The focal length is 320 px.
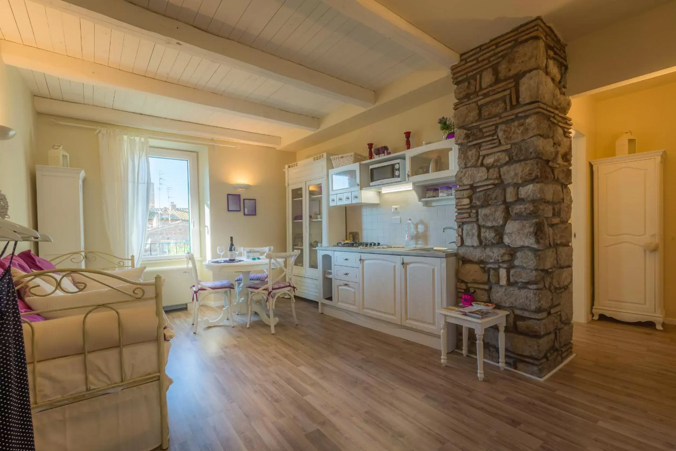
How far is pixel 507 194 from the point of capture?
98.2 inches

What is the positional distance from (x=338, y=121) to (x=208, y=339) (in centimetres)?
305

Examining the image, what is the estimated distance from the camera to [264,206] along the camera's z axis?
18.0ft

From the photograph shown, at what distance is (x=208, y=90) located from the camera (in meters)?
3.66

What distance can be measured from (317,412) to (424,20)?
281 centimetres

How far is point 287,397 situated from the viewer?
2.17 m

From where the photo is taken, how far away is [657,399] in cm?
204

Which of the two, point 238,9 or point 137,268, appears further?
point 137,268

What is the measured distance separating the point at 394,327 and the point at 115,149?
410 centimetres

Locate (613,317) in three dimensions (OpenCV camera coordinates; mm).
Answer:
(3113, 1037, 3635)

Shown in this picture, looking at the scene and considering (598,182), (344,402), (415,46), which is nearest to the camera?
(344,402)

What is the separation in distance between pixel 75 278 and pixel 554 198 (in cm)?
386

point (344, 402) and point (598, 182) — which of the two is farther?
point (598, 182)

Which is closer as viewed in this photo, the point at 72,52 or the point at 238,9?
the point at 238,9

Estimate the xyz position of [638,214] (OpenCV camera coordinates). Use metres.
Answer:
(3.24, -0.12, 3.46)

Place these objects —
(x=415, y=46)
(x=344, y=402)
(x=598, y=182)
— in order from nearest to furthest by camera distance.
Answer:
(x=344, y=402)
(x=415, y=46)
(x=598, y=182)

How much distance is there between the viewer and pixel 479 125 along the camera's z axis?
2688 mm

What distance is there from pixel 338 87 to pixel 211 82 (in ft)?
4.46

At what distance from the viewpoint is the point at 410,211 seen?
388 cm

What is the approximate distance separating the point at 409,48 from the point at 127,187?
3851 mm

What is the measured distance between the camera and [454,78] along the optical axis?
112 inches

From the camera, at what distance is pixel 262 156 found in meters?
5.51

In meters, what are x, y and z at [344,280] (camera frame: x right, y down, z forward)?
(0.07, 0.68, 3.94)
